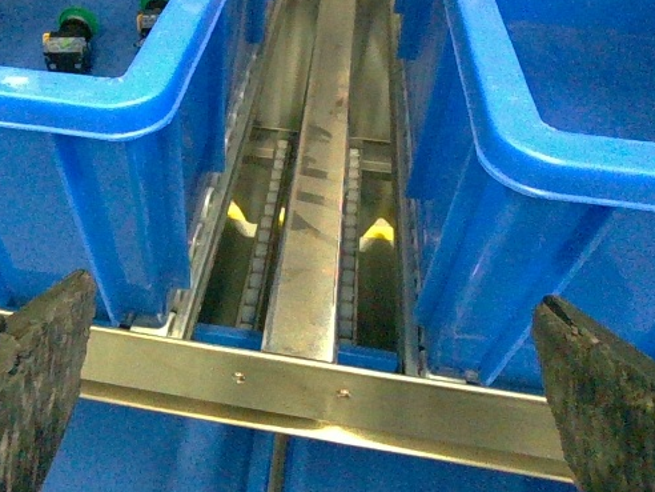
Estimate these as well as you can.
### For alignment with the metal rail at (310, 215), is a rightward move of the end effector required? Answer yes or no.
Yes.

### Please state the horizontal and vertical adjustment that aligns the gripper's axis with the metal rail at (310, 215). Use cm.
Right by 2.2 centimetres and down by 12.1 centimetres.

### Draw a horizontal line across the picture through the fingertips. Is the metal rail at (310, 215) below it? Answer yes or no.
No.

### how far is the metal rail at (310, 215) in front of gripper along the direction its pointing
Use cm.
20.9 centimetres.

